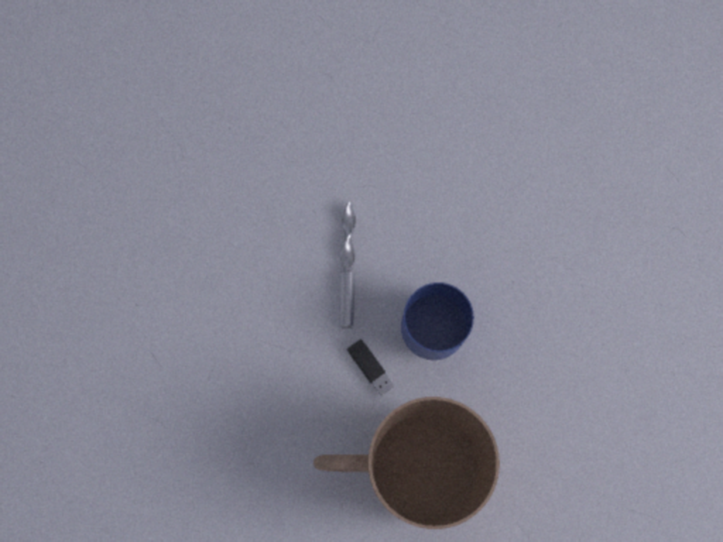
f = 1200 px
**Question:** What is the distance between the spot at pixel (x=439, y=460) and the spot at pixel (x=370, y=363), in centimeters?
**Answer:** 9 centimetres

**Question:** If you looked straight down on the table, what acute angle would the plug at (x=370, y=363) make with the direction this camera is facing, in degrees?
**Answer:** 40°

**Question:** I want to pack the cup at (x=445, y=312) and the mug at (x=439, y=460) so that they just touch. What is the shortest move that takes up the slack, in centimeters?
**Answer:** 4 centimetres

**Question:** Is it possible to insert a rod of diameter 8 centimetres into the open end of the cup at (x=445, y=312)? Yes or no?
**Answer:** no

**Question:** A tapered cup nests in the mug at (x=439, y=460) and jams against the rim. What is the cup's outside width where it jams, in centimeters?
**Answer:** 8 centimetres

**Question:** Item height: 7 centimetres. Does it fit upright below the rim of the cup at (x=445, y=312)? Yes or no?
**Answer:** no

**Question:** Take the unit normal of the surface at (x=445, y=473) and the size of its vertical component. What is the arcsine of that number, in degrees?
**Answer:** 90°

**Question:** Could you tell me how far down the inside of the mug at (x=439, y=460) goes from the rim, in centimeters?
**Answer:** 9 centimetres

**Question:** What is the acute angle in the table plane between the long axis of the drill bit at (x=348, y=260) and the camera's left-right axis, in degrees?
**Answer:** 89°

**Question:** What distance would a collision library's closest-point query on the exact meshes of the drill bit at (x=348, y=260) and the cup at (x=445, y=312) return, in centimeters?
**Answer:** 3 centimetres

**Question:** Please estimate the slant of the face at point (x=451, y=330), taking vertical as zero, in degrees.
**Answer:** 90°

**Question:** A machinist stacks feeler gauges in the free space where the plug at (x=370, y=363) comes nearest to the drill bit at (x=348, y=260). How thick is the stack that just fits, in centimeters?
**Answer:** 1 centimetre

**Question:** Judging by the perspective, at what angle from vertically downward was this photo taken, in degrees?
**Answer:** 11°

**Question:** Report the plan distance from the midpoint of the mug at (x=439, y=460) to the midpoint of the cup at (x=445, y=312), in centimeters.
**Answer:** 10 centimetres

